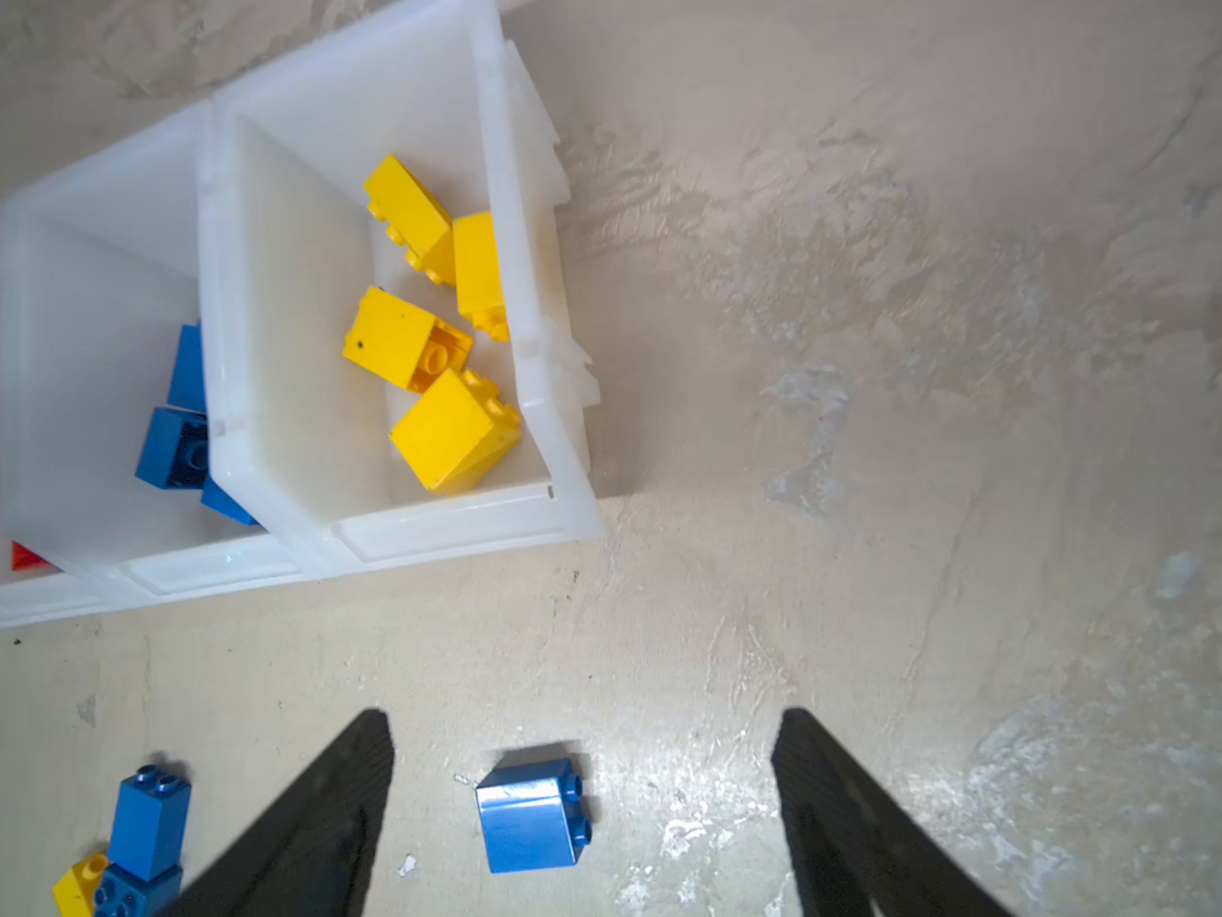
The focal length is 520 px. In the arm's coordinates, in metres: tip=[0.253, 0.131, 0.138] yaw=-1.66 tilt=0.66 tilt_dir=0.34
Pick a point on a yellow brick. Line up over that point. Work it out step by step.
Yellow brick: pixel (401, 345)
Spot straight below the gripper: (671, 621)
Offset right in the image ≈ -0.104 m
Offset up in the image ≈ 0.108 m
Image right, in the arm's axes = (cos(yaw), sin(yaw)) = (cos(-1.66), sin(-1.66)) = (-0.089, -0.996)
Image up, in the arm's axes = (-sin(yaw), cos(yaw)) = (0.996, -0.089)
Move = offset right · image right + offset up · image up = -0.104 · (-0.089, -0.996) + 0.108 · (0.996, -0.089) = (0.117, 0.094) m
New position = tip + move = (0.253, 0.131) + (0.117, 0.094) = (0.370, 0.225) m
Distance to move = √(0.117² + 0.094²) = 0.150 m
Lined up before the move (within 0.02 m)? 0.150 ≥ 0.02, so no
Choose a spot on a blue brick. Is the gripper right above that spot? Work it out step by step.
Blue brick: pixel (176, 441)
Spot straight below the gripper: (671, 621)
Offset right in the image ≈ -0.212 m
Offset up in the image ≈ 0.073 m
Image right, in the arm's axes = (cos(yaw), sin(yaw)) = (cos(-1.66), sin(-1.66)) = (-0.089, -0.996)
Image up, in the arm's axes = (-sin(yaw), cos(yaw)) = (0.996, -0.089)
Move = offset right · image right + offset up · image up = -0.212 · (-0.089, -0.996) + 0.073 · (0.996, -0.089) = (0.092, 0.205) m
New position = tip + move = (0.253, 0.131) + (0.092, 0.205) = (0.345, 0.336) m
Distance to move = √(0.092² + 0.205²) = 0.225 m
Lined up (within 0.02 m)? 0.225 ≥ 0.02, so no
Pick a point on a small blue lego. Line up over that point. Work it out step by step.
Small blue lego: pixel (533, 823)
Spot straight below the gripper: (671, 621)
Offset right in the image ≈ -0.055 m
Offset up in the image ≈ -0.073 m
Image right, in the arm's axes = (cos(yaw), sin(yaw)) = (cos(-1.66), sin(-1.66)) = (-0.089, -0.996)
Image up, in the arm's axes = (-sin(yaw), cos(yaw)) = (0.996, -0.089)
Move = offset right · image right + offset up · image up = -0.055 · (-0.089, -0.996) + (-0.073) · (0.996, -0.089) = (-0.068, 0.061) m
New position = tip + move = (0.253, 0.131) + (-0.068, 0.061) = (0.185, 0.192) m
Distance to move = √((-0.068)² + 0.061²) = 0.091 m
Lined up before the move (within 0.02 m)? 0.091 ≥ 0.02, so no
